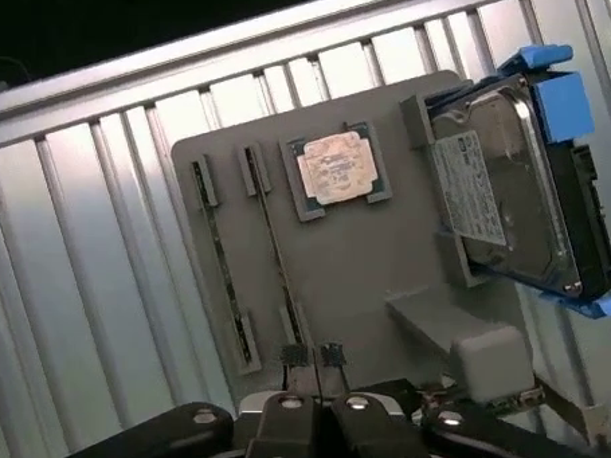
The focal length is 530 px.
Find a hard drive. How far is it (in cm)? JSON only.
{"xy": [521, 203], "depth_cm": 24.3}
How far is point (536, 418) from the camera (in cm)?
37.5
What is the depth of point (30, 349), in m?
0.365
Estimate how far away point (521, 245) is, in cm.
25.3
